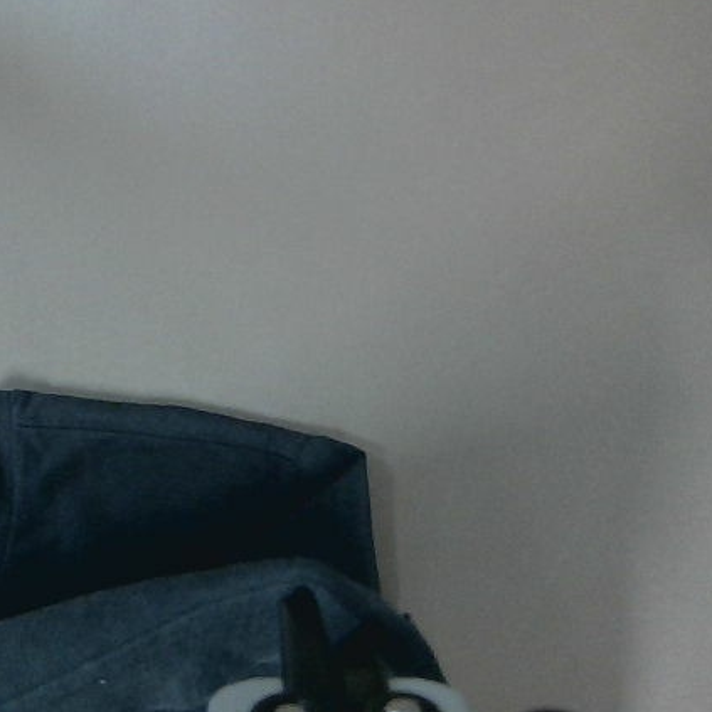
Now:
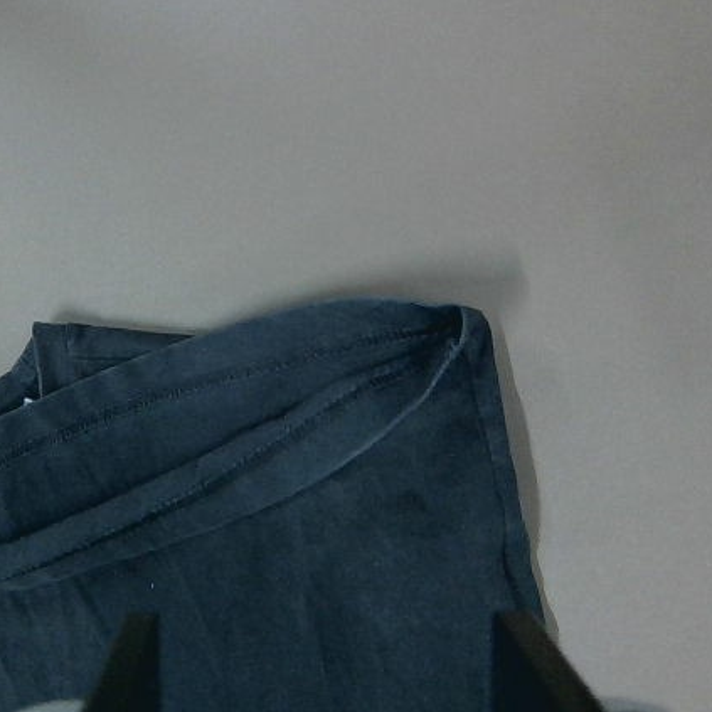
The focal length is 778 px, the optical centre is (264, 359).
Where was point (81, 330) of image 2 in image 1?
[27, 397]
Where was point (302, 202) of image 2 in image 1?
[260, 268]
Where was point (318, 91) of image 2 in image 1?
[277, 156]
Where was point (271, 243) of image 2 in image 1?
[228, 309]
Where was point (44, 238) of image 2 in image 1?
out of view
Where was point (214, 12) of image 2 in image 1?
[173, 76]
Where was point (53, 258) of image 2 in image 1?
[1, 321]
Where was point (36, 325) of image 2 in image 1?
out of view
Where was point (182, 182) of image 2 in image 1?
[137, 245]
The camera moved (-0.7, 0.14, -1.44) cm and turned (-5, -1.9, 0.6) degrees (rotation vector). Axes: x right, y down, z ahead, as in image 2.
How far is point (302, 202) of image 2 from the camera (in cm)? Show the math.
In image 1: (260, 268)
Lens distortion: small
With the camera's turn undone = (260, 268) rotated by (5, 1.9, -0.6) degrees = (285, 198)
Shift in x = 285 - 302 = -17 px
Pixels from centre = 285 - 264 = 21 px
Depth = (focal length * move right - pixels from centre * move ahead) / shift = (778 * (-0.7) - 21 * (-1.44)) / (-17) = (-544.6 - (-30.24)) / (-17) = -514.36 / (-17) = 30.3 cm
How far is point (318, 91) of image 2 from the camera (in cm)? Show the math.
In image 1: (277, 156)
Lens distortion: small
With the camera's turn undone = (277, 156) rotated by (5, 1.9, -0.6) degrees = (301, 81)
Shift in x = 301 - 318 = -17 px
Pixels from centre = 301 - 264 = 37 px
Depth = (focal length * move right - pixels from centre * move ahead) / shift = (778 * (-0.7) - 37 * (-1.44)) / (-17) = (-544.6 - (-53.28)) / (-17) = -491.32 / (-17) = 28.9 cm
